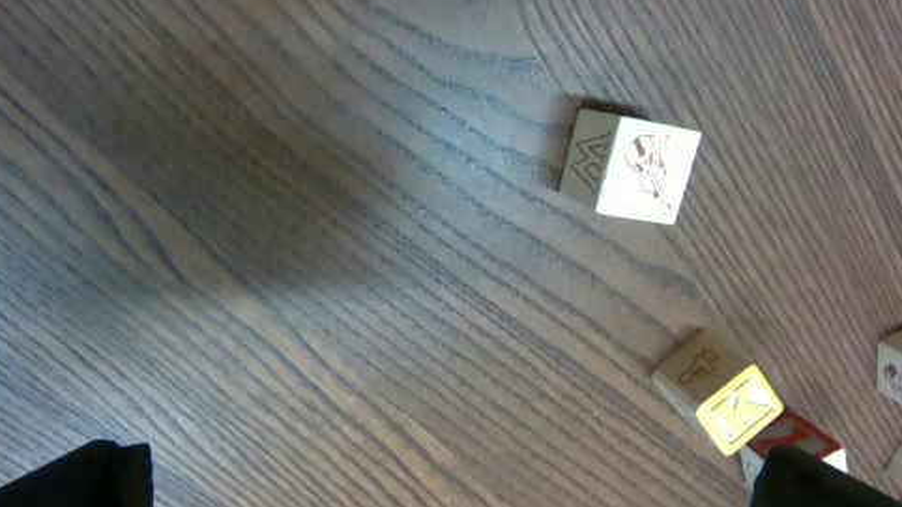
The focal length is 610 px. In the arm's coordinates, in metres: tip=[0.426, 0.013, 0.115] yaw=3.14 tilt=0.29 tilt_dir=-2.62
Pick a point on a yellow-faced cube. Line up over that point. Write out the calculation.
Yellow-faced cube: pixel (712, 382)
Going straight down, the gripper lands at: (337, 255)
Error right in the image ≈ 0.136 m
Error up in the image ≈ -0.051 m
Image right, in the arm's axes = (cos(yaw), sin(yaw)) = (cos(3.14), sin(3.14)) = (-1.000, 0.002)
Image up, in the arm's axes = (-sin(yaw), cos(yaw)) = (-0.002, -1.000)
Move = error right · image right + error up · image up = 0.136 · (-1.000, 0.002) + (-0.051) · (-0.002, -1.000) = (-0.136, 0.051) m
New position = tip + move = (0.426, 0.013) + (-0.136, 0.051) = (0.290, 0.064) m
Distance to move = √((-0.136)² + 0.051²) = 0.145 m
Lined up already (within 0.02 m)? 0.145 ≥ 0.02, so no
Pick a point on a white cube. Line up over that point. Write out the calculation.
White cube: pixel (627, 167)
Going straight down, the gripper lands at: (337, 255)
Error right in the image ≈ 0.087 m
Error up in the image ≈ 0.033 m
Image right, in the arm's axes = (cos(yaw), sin(yaw)) = (cos(3.14), sin(3.14)) = (-1.000, 0.002)
Image up, in the arm's axes = (-sin(yaw), cos(yaw)) = (-0.002, -1.000)
Move = error right · image right + error up · image up = 0.087 · (-1.000, 0.002) + 0.033 · (-0.002, -1.000) = (-0.087, -0.033) m
New position = tip + move = (0.426, 0.013) + (-0.087, -0.033) = (0.339, -0.020) m
Distance to move = √((-0.087)² + (-0.033)²) = 0.093 m
Lined up already (within 0.02 m)? 0.093 ≥ 0.02, so no
